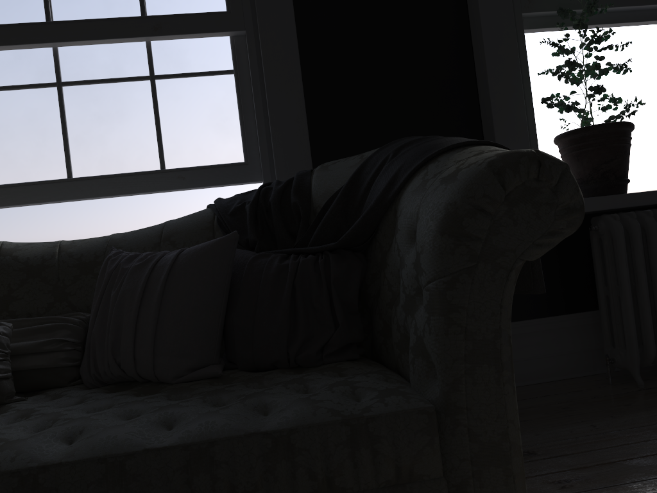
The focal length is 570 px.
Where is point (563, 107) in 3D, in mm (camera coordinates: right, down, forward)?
(1159, -743, 2812)

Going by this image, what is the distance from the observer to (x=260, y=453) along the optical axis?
3.80ft

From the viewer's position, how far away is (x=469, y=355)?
3.95 feet

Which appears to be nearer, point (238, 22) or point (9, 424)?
point (9, 424)

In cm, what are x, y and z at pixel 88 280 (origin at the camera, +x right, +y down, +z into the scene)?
(-87, 8, 205)

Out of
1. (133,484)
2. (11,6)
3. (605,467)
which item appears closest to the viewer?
(133,484)

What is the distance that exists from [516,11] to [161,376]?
250 centimetres

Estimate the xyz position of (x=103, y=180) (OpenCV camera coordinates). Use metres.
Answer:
(-1.06, -0.37, 2.67)

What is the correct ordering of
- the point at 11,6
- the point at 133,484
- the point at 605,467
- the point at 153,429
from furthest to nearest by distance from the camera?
the point at 11,6 > the point at 605,467 > the point at 153,429 > the point at 133,484

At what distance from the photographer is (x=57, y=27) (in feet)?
8.57

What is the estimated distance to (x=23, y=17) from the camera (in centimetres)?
262

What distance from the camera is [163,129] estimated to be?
274 cm

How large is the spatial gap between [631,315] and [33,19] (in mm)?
3093

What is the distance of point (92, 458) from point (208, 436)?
23cm

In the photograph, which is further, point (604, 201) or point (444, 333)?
point (604, 201)

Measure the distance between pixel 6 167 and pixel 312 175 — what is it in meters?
1.53

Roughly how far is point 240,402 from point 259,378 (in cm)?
25

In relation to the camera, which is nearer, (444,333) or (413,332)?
(444,333)

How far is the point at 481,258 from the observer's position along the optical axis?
1211 millimetres

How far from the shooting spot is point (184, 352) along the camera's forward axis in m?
1.65

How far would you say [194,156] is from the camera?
276cm

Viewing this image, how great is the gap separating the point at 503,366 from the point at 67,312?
1.52 meters

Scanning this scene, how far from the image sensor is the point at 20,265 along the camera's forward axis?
6.74ft
